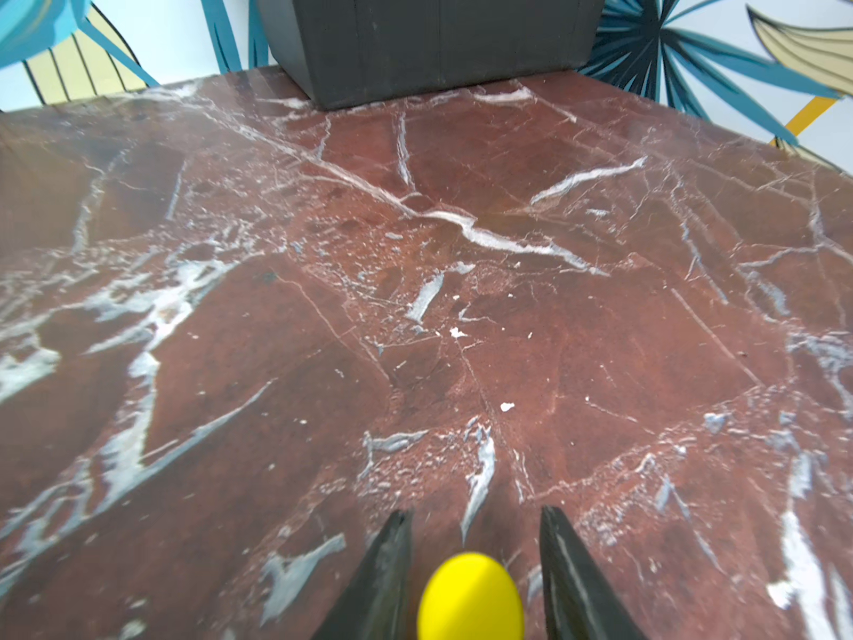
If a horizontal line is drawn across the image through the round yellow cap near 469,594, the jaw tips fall above it.
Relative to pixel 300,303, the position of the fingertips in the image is lower.
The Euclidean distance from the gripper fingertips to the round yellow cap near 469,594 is 15 mm.
